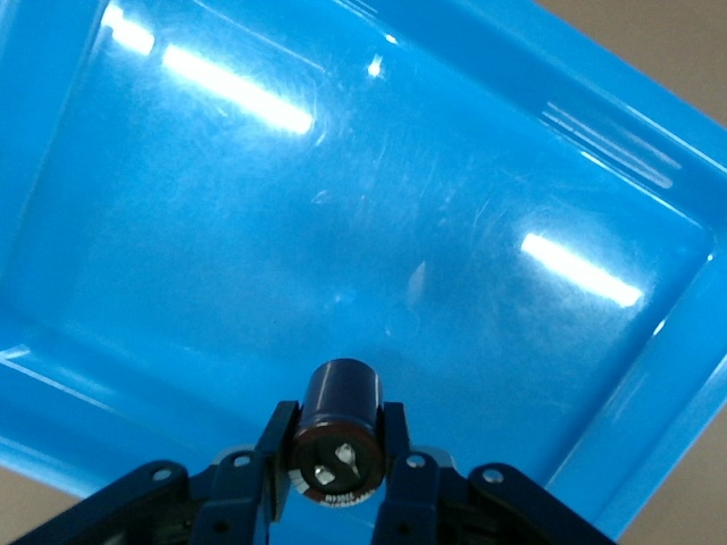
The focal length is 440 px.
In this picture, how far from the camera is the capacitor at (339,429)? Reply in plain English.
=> The range from the camera to the capacitor at (339,429) is 12.8 centimetres.
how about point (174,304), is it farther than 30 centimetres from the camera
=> Nope
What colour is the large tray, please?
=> The tray is bright blue.
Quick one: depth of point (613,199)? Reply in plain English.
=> The camera sees point (613,199) at a depth of 19.9 centimetres.
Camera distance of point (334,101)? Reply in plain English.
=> Relative to the camera, point (334,101) sits at a depth of 18.5 centimetres.
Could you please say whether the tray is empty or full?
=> The tray looks empty.
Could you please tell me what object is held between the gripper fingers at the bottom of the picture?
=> It is a dark cylindrical capacitor with two metal terminals on its end.
